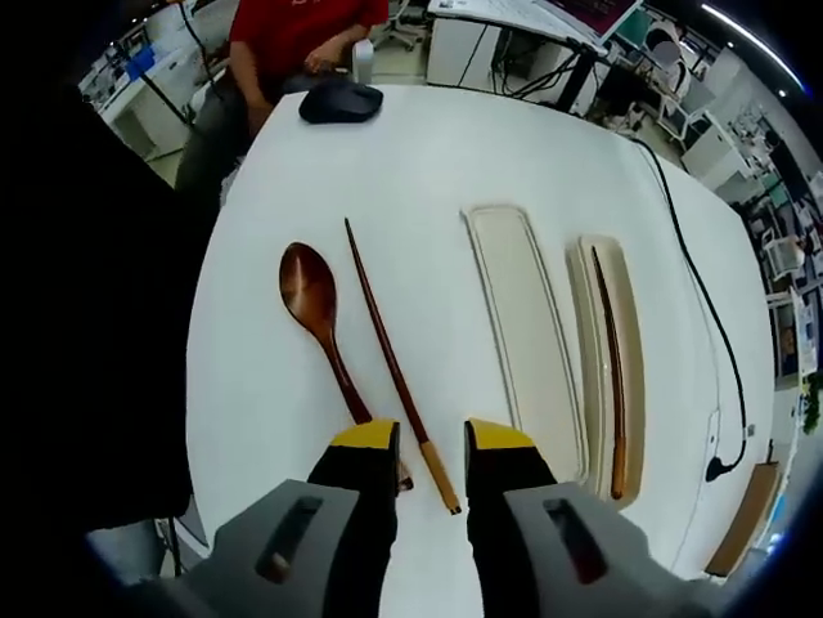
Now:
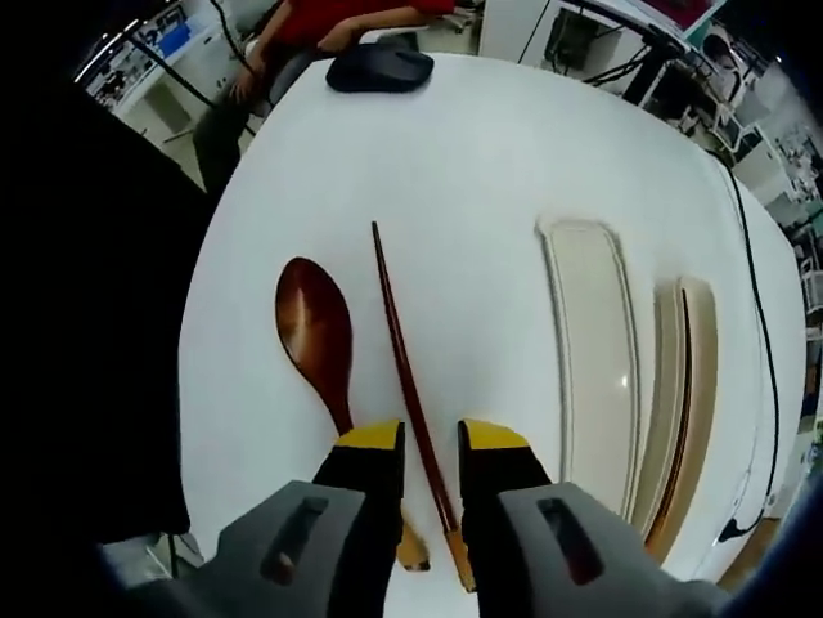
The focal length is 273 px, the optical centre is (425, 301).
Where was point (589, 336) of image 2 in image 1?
[509, 284]
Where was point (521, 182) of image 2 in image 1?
[449, 183]
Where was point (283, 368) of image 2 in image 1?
[286, 326]
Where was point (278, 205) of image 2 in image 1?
[271, 213]
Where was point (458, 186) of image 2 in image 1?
[403, 190]
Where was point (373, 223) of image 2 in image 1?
[345, 219]
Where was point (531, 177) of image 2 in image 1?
[457, 179]
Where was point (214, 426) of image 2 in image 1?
[224, 390]
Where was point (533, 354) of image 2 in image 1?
[465, 298]
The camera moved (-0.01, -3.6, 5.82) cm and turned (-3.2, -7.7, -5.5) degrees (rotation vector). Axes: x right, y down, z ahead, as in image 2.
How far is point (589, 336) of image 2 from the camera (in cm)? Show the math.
Same point in image 1: (509, 284)
Lens distortion: too large to triangulate
Estimated depth ≈ 13.1 cm
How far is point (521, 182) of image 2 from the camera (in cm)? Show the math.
Same point in image 1: (449, 183)
Lens distortion: too large to triangulate
Estimated depth ≈ 15.6 cm
